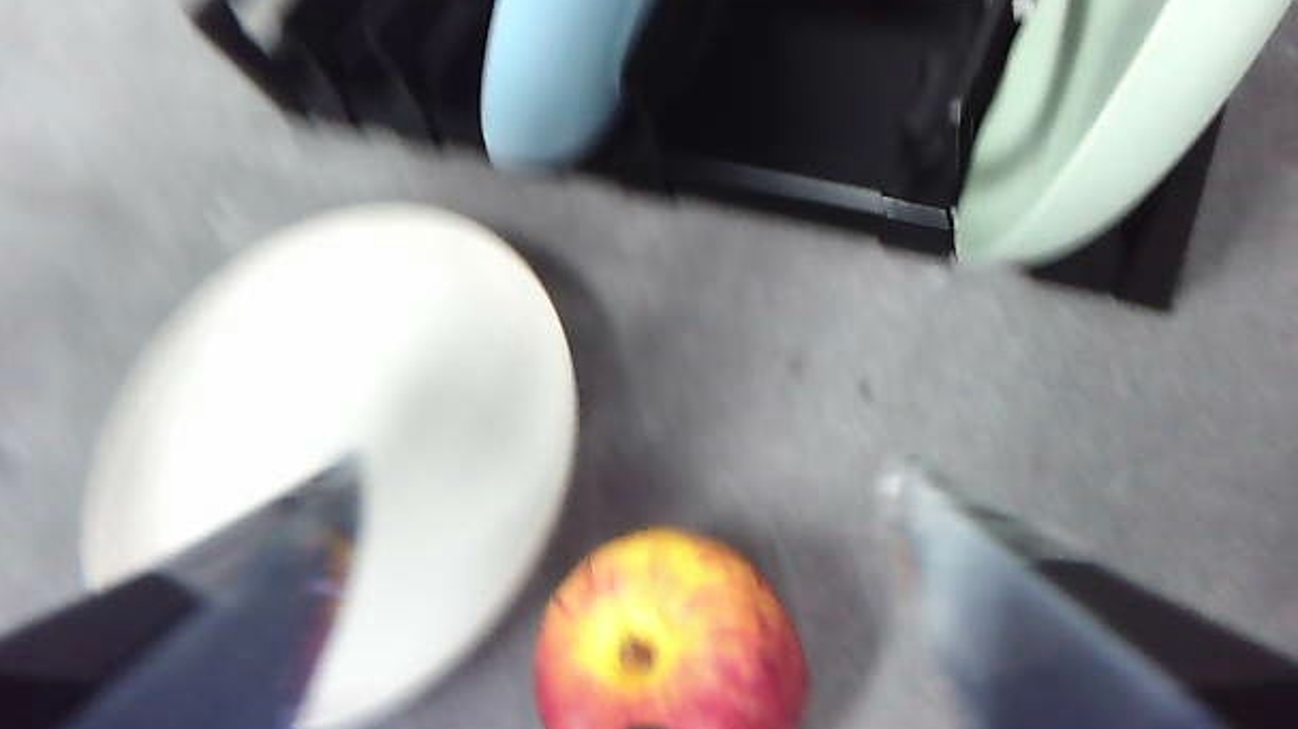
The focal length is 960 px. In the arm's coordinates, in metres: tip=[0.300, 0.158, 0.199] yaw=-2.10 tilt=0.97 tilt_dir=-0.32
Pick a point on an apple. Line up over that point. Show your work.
Apple: at (672, 646)
Where the gripper would land: (771, 672)
Offset right in the picture ≈ -0.023 m
Offset up in the picture ≈ 0.006 m
Picture right, in the arm's axes = (cos(yaw), sin(yaw)) = (cos(-2.10), sin(-2.10)) = (-0.505, -0.863)
Picture up, in the arm's axes = (-sin(yaw), cos(yaw)) = (0.863, -0.505)
Move = offset right × picture right + offset up × picture up = -0.023 × (-0.505, -0.863) + 0.006 × (0.863, -0.505) = (0.017, 0.017) m
Target = tip + move = (0.300, 0.158) + (0.017, 0.017) = (0.317, 0.175) m
Length of the move = √(0.017² + 0.017²) = 0.024 m
Lined up before moving (within 0.02 m)? 0.024 ≥ 0.02, so no
